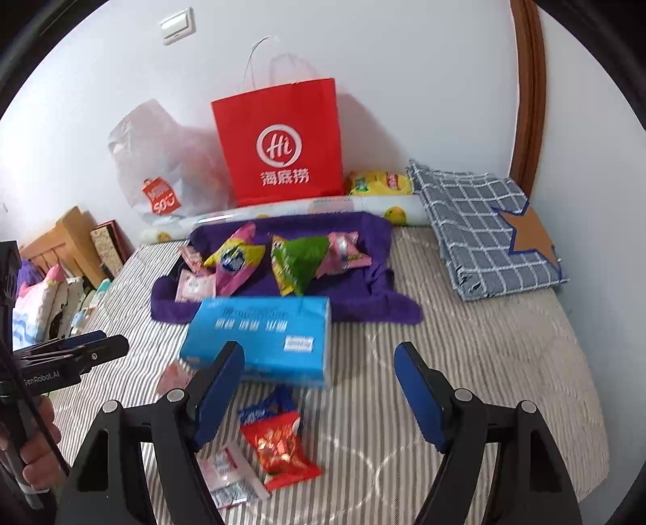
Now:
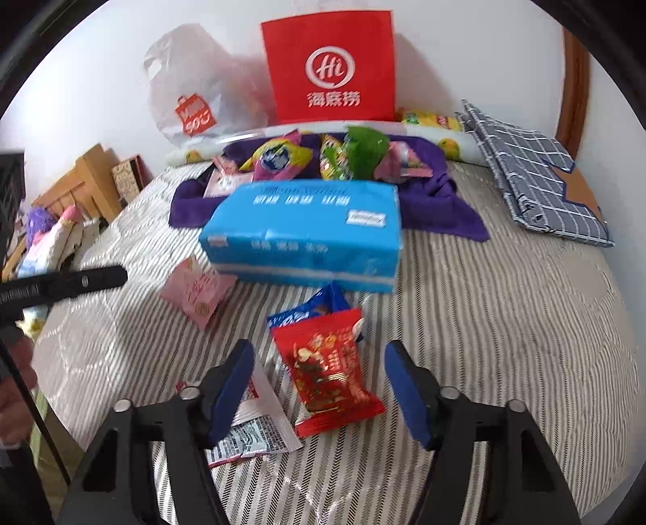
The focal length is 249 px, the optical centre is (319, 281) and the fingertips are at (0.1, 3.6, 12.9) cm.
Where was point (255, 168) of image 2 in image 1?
[216, 270]
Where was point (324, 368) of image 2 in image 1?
[275, 452]
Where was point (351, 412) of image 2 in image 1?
[299, 475]
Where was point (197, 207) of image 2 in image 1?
[173, 309]
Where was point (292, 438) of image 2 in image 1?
[263, 491]
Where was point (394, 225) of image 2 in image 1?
[320, 348]
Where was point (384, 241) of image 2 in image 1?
[312, 364]
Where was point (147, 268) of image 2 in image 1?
[140, 361]
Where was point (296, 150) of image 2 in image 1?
[250, 249]
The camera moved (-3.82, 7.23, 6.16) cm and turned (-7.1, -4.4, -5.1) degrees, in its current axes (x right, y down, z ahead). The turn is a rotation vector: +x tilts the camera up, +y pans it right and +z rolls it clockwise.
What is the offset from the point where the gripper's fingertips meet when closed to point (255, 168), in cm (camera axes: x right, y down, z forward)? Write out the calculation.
Match in image 1: (216, 270)
Lens distortion: too large to triangulate
Depth by eye ~ 27.8 cm
Right of the camera ~ -7.9 cm
Down from the camera ~ -13.9 cm
From the fingertips = (right, down, depth) - fingertips = (-7.9, -13.9, 27.8) - (0.1, 3.6, 12.9) = (-8.0, -17.5, 14.9) cm
Is that point where the fingertips would close? no
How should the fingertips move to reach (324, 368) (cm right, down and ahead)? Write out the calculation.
Match in image 1: (275, 452)
Lens distortion: too large to triangulate
Depth by eye ~ 13.3 cm
Right of the camera ~ 0.3 cm
Down from the camera ~ 4.9 cm
From the fingertips = (right, down, depth) - fingertips = (0.3, 4.9, 13.3) - (0.1, 3.6, 12.9) = (0.2, 1.3, 0.4) cm
Is that point where the fingertips would close? maybe
